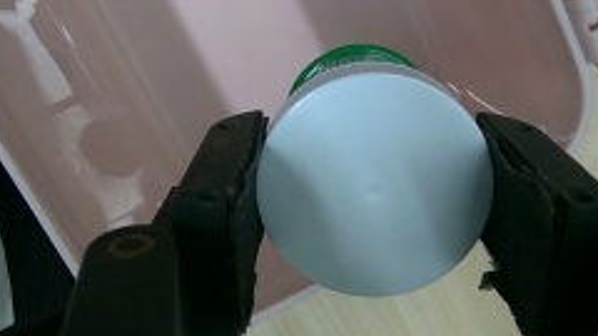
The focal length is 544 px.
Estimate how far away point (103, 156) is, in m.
0.27
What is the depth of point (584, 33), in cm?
14.9
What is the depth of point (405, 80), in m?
0.08
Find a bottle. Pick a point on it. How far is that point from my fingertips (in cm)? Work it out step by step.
Where the fingertips would meet: at (363, 150), depth ≈ 11.2 cm
Bottle: at (372, 183), depth ≈ 8.3 cm
Forward = object depth - fingertip depth = 8.3 - 11.2 = -2.9 cm
Right of the fingertips ≈ -0.1 cm
Down from the fingertips ≈ 0.3 cm
Distance = √(forward² + right² + down²) = √((-2.9)² + (-0.1)² + 0.3²) = 2.9 cm
